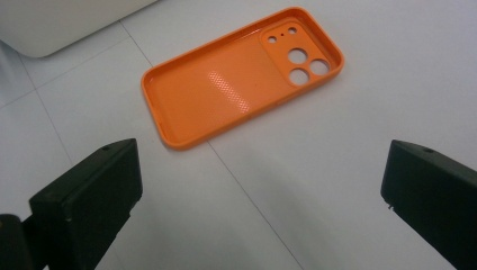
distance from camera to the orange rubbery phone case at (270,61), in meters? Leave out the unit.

0.205

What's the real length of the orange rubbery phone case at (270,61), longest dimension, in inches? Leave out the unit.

6.2

